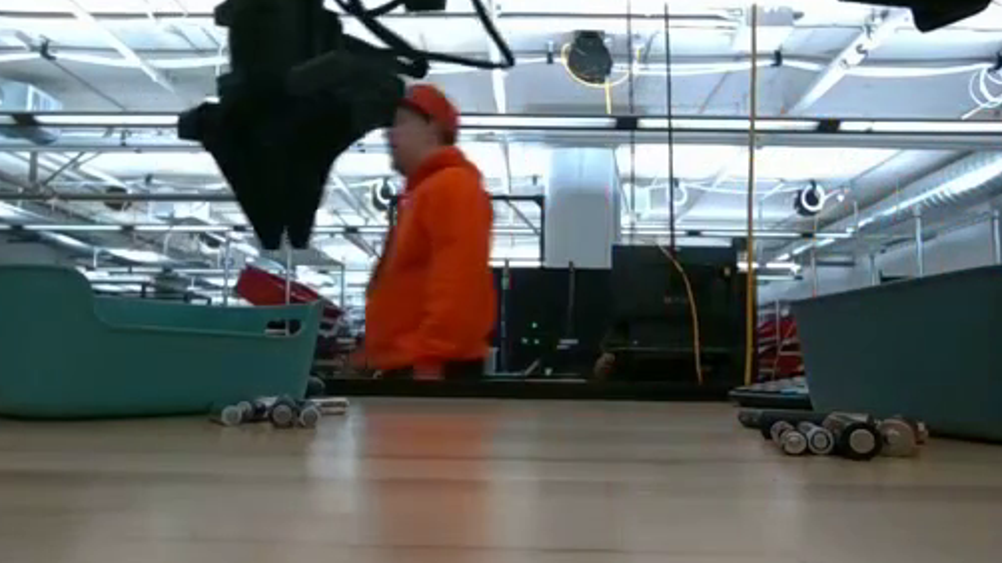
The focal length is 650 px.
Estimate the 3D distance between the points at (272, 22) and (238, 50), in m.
0.026
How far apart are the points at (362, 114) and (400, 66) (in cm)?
10.2
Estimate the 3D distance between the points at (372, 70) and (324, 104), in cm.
4.1
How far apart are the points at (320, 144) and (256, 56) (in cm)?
5.9
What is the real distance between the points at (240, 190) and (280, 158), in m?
0.058
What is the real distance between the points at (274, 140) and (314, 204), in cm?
4.5
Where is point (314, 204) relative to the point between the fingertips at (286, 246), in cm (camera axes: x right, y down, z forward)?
2.3, -2.4, -1.7
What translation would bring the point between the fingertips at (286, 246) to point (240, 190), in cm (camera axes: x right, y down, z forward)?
-2.8, -3.4, -0.2
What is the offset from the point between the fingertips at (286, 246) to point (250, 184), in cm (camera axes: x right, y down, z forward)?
-2.4, -3.9, 0.4
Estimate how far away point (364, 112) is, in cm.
44.1
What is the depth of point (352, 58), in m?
0.329
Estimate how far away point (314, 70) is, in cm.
32.0
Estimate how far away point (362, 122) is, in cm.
45.7
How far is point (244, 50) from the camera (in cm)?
37.3
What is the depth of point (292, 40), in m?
0.376
